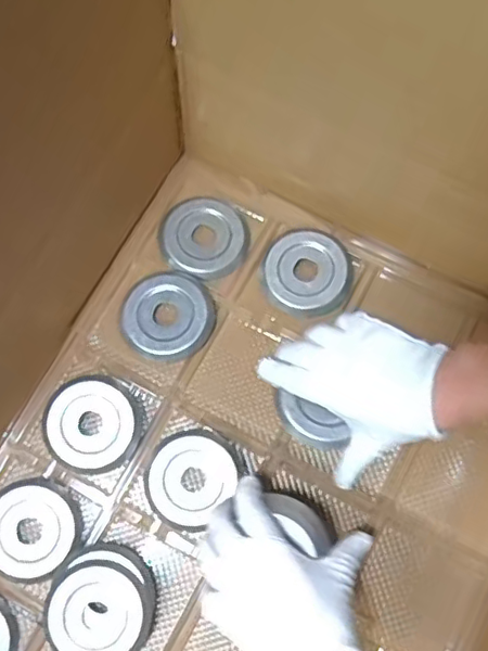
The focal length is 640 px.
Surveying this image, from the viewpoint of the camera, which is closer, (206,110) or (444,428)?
(444,428)

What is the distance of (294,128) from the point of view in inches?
21.24

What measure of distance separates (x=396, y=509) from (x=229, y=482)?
149 millimetres

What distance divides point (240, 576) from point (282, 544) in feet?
0.12

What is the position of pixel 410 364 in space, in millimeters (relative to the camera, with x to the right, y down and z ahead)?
(123, 29, 477)

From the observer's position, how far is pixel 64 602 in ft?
1.66

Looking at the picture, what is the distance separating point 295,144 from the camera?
21.88 inches

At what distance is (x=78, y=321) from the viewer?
0.58 m

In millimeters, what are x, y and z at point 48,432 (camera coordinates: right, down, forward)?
(-173, 94, 551)

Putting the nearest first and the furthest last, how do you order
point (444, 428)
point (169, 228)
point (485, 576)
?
point (444, 428), point (485, 576), point (169, 228)

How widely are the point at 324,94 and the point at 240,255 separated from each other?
17.5cm

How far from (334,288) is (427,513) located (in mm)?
218

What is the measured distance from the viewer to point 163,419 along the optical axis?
56.5cm

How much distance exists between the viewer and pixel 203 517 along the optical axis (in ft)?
1.73

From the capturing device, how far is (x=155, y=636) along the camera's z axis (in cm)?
51.8

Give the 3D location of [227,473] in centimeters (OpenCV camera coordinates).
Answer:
(-1.5, 12.8, 54.2)

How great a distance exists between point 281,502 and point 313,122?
0.30m

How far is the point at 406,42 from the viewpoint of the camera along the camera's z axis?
415 mm

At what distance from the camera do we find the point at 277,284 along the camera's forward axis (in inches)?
23.78

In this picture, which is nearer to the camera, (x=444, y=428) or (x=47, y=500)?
(x=444, y=428)

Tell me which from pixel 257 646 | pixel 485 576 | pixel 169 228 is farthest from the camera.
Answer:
pixel 169 228

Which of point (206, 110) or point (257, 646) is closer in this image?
point (257, 646)

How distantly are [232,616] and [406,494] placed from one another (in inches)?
7.90
